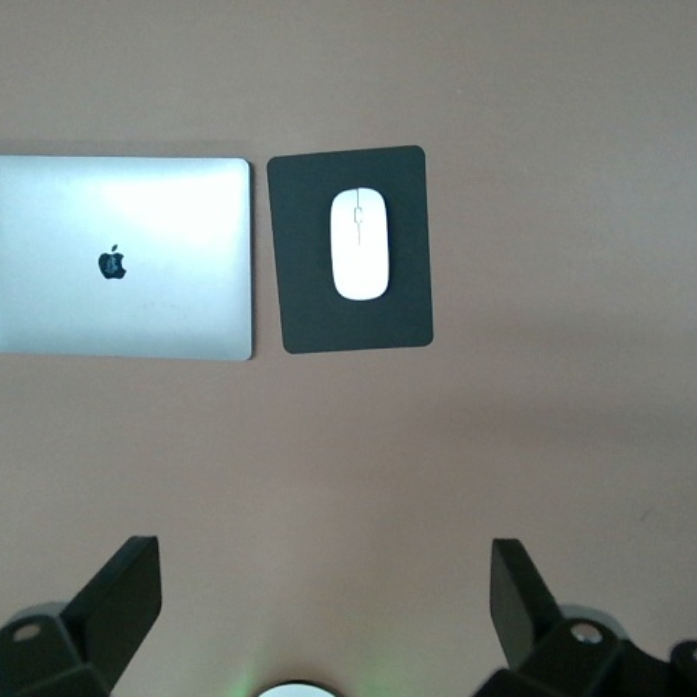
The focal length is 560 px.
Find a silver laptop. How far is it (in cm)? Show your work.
Location: (109, 254)
Edges: (108, 355), (110, 157)
Size in the image = √((110 - 108)² + (355 - 157)²) = 198 px
True size ≈ 21.2 cm
Distance from the camera = focal length × true size / size in the image = 560 × 21.2 / 198 = 60.0 cm
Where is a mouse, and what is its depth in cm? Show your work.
Location: (357, 211)
Edges: (356, 189), (362, 299)
Size in the image = √((362 - 356)² + (299 - 189)²) = 110 px
True size ≈ 11.3 cm
Distance from the camera = focal length × true size / size in the image = 560 × 11.3 / 110 = 57.5 cm
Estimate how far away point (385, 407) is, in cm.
63.0
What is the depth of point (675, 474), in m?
0.63
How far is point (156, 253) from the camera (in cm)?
60.1
